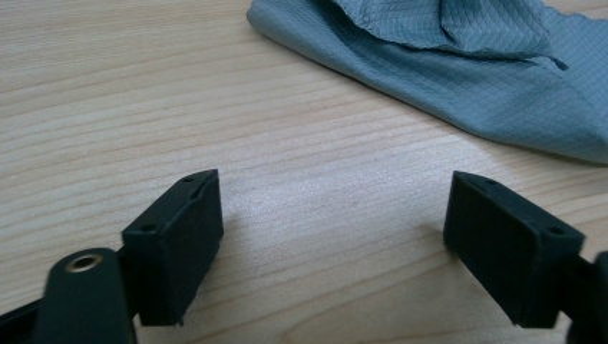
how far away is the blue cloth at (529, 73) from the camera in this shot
It's 12.4 centimetres away.

